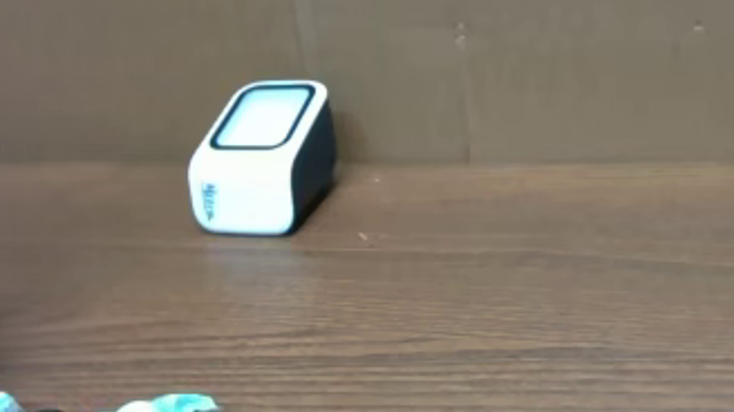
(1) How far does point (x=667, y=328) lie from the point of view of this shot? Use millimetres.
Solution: About 397 millimetres
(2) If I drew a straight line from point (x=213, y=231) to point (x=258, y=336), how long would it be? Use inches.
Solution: About 6.3 inches
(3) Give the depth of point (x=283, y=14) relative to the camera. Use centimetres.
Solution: About 66.4 centimetres
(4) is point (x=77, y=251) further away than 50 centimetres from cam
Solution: Yes
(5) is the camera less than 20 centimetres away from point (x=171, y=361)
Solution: No
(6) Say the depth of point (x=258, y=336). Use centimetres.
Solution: About 46.2 centimetres
